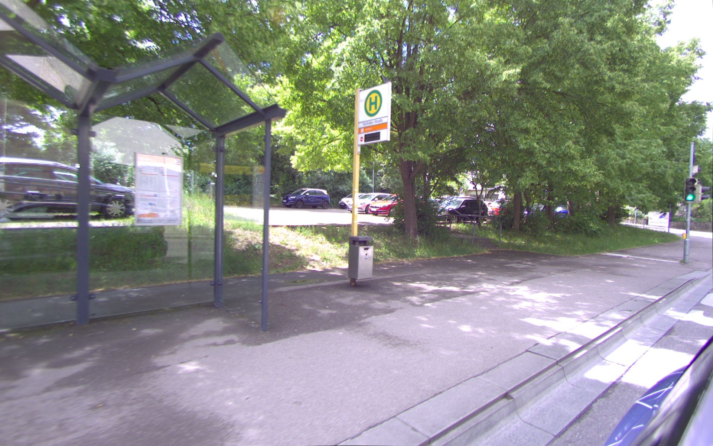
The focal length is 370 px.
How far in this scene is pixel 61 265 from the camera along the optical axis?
6.51 m

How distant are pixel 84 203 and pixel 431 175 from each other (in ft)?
39.7

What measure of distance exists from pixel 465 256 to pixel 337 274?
5448 millimetres

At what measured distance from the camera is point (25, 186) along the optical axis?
1042 cm

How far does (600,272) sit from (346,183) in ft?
90.0

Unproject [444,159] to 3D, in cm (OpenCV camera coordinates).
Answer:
(332, -203, 1315)

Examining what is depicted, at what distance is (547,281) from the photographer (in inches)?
297

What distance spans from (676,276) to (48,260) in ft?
43.7

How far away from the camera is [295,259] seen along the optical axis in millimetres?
8767

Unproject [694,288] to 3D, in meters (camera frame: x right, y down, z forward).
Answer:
(7.65, 1.49, 8.23)

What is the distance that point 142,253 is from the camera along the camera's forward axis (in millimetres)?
7803

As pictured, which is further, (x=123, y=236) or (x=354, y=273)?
(x=123, y=236)

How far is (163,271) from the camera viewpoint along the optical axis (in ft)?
22.4

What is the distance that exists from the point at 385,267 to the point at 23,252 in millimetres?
6959

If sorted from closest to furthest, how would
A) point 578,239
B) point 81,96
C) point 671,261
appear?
point 81,96 → point 671,261 → point 578,239

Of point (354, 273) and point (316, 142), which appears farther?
point (316, 142)

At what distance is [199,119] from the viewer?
15.9 feet

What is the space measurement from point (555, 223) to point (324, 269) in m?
19.3

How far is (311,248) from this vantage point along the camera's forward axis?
9.68m

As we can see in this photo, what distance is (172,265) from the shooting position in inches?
293

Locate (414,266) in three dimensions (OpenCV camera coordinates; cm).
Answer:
(154, 112, 907)

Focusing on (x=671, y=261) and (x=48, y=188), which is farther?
(x=671, y=261)

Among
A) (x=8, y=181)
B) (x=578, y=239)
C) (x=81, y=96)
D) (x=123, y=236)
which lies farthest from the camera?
(x=578, y=239)
